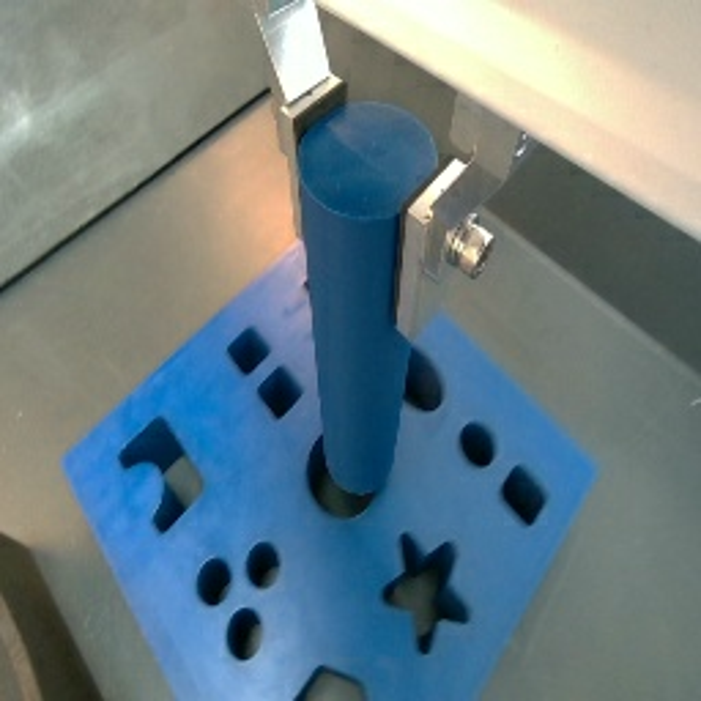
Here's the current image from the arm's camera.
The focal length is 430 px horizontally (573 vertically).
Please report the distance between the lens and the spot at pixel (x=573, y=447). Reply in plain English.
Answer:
The depth is 0.251 m.
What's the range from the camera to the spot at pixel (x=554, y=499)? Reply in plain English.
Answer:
I'd say 0.238 m.
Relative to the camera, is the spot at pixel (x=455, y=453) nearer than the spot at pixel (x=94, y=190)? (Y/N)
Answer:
Y
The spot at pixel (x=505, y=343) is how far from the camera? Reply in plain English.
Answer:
Its depth is about 0.341 m.
